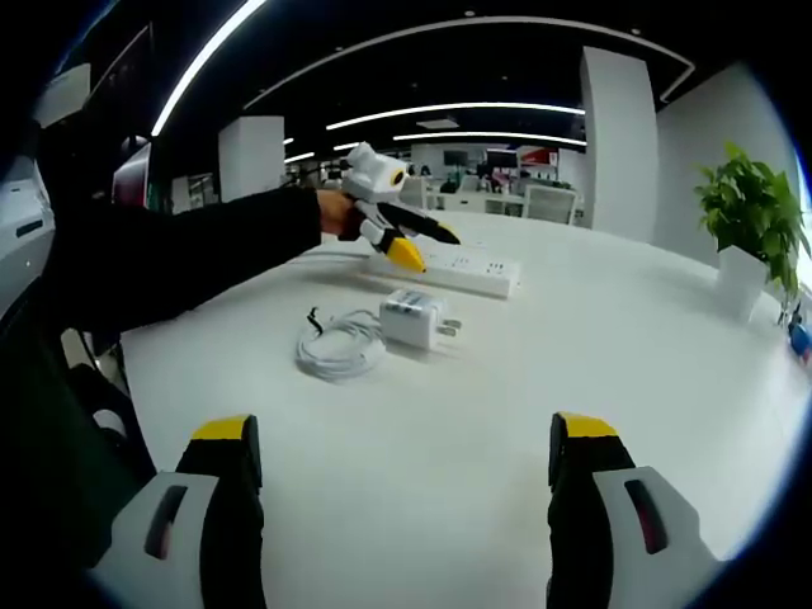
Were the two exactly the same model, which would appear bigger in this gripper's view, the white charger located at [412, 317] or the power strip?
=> The white charger
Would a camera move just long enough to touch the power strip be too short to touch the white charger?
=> No
